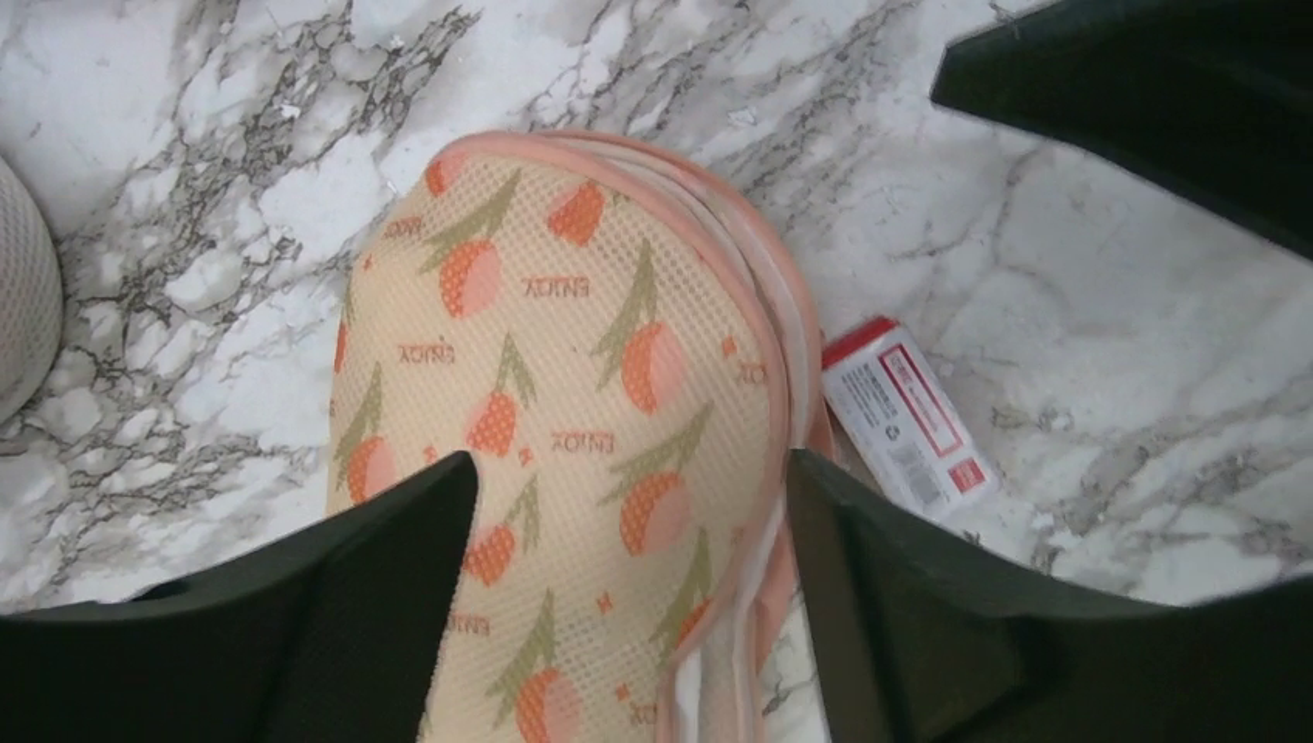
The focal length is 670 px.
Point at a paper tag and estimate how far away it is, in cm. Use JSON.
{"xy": [886, 398], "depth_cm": 23.9}
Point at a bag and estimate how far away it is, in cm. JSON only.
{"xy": [581, 333], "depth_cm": 22.0}
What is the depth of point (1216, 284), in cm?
23.7
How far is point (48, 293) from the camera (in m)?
0.29
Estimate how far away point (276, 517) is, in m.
0.29
